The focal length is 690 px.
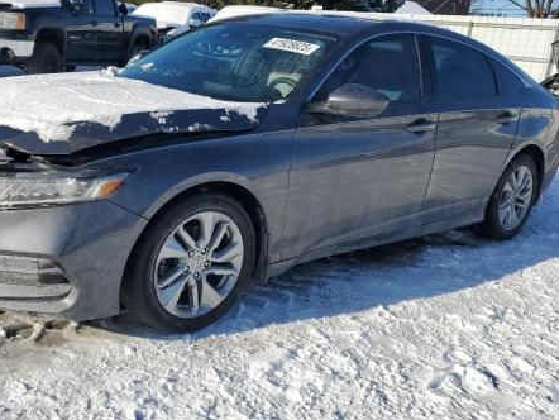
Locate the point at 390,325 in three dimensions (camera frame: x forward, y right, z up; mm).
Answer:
(3655, 576, -606)

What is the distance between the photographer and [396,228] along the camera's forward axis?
4.32 m

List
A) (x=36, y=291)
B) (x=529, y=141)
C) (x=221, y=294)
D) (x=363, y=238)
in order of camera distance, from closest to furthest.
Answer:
(x=36, y=291) → (x=221, y=294) → (x=363, y=238) → (x=529, y=141)

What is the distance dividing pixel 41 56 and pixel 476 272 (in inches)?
346

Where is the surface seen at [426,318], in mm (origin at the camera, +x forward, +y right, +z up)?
(3808, 797, -588)

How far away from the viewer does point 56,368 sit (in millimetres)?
2842

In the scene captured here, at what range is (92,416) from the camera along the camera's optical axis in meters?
2.55

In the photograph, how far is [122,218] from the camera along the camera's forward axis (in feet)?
9.36

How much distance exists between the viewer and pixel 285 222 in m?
3.54

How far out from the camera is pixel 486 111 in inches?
191

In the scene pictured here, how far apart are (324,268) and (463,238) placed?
1.57 meters

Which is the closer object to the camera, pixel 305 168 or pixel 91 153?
pixel 91 153

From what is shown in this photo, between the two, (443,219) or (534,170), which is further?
(534,170)

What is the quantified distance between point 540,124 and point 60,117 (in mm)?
3891

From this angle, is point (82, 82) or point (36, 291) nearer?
point (36, 291)

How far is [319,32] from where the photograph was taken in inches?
161

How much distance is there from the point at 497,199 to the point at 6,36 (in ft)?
27.5

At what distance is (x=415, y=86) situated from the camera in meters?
4.35

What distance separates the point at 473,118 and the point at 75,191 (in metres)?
2.94

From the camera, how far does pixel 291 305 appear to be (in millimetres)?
3726

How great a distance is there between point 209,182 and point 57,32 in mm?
9298

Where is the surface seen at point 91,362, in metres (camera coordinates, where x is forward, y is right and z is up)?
(2.93, -0.81, -0.66)

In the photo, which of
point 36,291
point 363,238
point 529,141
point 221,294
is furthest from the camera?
point 529,141
